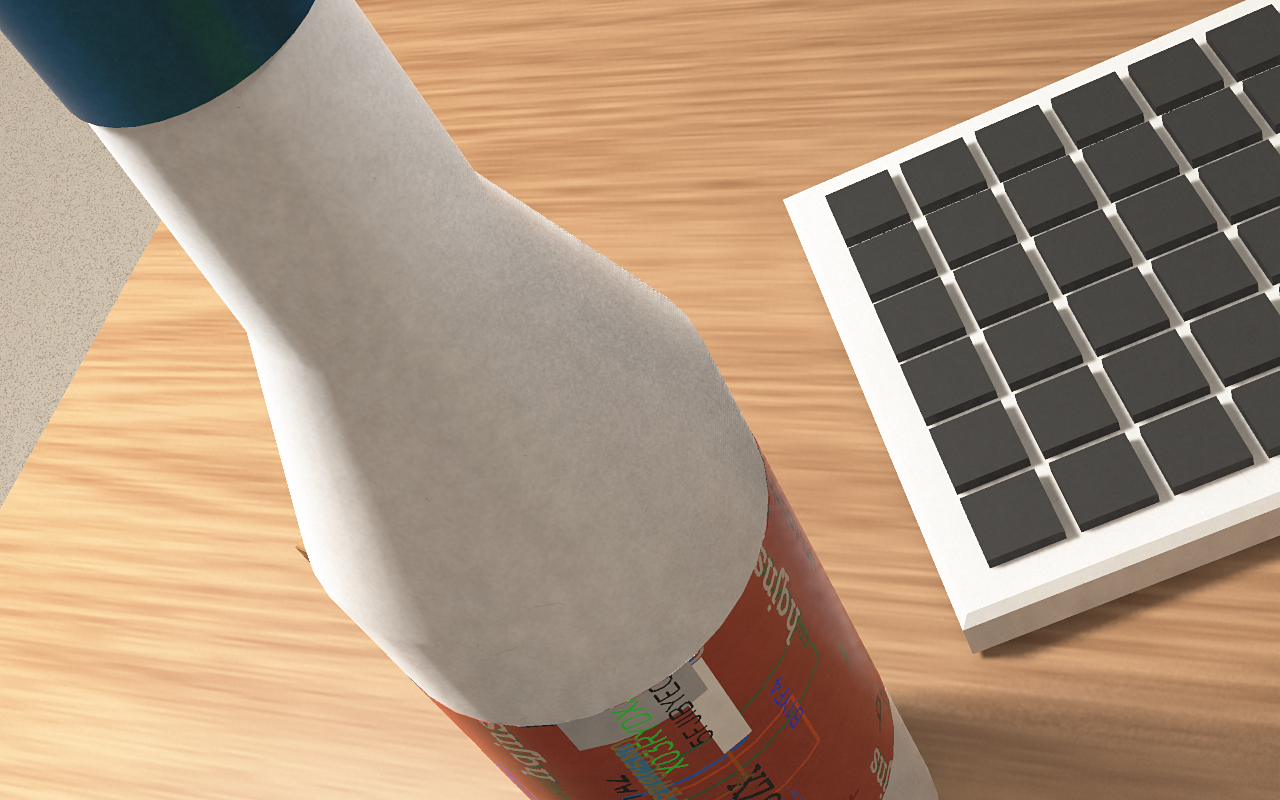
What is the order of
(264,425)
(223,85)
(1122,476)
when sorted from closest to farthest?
(223,85), (1122,476), (264,425)

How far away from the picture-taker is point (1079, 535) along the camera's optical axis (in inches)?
12.72

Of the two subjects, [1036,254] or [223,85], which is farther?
[1036,254]

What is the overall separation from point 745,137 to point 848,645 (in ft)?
0.696

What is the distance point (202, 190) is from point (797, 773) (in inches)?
5.30

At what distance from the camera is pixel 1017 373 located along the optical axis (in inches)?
13.66

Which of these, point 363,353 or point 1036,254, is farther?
point 1036,254

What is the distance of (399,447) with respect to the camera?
0.187 m

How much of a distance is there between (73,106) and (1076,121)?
275mm

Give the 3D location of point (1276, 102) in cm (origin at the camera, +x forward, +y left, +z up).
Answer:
(36.5, -14.0, 6.5)

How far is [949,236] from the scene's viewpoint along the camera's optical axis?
0.375 m

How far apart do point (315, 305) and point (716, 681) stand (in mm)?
82

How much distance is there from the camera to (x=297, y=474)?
200 millimetres

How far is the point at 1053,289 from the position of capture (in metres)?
0.360

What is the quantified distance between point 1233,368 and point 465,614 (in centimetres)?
19.3

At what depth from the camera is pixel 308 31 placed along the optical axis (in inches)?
6.22

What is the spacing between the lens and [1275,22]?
14.91 inches

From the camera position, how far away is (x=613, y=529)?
0.198m

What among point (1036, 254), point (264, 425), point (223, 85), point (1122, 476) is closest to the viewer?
point (223, 85)

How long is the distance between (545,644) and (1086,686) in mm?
154

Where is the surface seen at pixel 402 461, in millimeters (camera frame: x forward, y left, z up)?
(188, 27, -7)

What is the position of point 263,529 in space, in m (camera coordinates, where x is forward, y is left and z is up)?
(0.421, 0.096, -0.033)
